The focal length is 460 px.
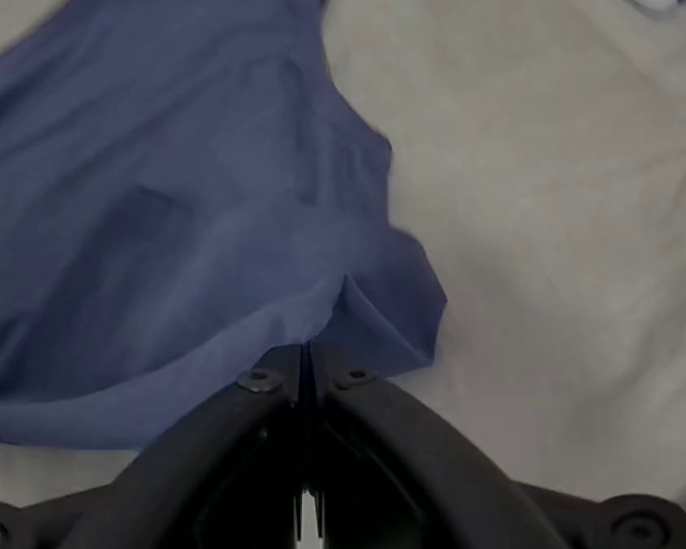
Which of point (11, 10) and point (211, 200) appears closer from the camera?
point (211, 200)

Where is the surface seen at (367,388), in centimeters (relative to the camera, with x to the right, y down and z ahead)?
(0.5, 2.3, 9.1)

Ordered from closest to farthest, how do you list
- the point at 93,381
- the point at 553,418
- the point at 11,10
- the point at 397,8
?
1. the point at 553,418
2. the point at 93,381
3. the point at 397,8
4. the point at 11,10

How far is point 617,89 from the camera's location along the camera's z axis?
0.22 metres

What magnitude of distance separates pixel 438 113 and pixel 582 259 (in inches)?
4.45

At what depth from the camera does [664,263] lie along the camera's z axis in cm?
17.3

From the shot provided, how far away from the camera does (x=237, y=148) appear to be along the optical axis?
25.4 cm

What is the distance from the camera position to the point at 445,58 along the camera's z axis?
26.0 cm

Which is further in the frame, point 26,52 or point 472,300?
point 26,52

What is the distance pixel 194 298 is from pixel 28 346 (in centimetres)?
10.2

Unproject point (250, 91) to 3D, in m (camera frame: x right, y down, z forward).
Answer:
(-0.060, -0.116, 0.276)

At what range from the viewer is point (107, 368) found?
0.21 m

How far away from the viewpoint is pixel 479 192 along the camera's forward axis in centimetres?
21.2

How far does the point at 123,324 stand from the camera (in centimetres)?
21.5

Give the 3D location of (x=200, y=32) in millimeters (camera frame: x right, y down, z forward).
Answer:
(-116, -191, 324)

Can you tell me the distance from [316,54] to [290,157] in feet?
0.30

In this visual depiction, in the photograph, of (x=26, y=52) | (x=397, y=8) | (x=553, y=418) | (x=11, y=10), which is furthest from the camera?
(x=11, y=10)

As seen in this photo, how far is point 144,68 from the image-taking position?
0.32 meters

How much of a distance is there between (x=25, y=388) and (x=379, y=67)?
0.912ft

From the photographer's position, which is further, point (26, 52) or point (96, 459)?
point (26, 52)

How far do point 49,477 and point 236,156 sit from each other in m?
0.20

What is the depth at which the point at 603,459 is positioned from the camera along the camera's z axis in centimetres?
14.9

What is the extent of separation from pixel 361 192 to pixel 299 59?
124 mm
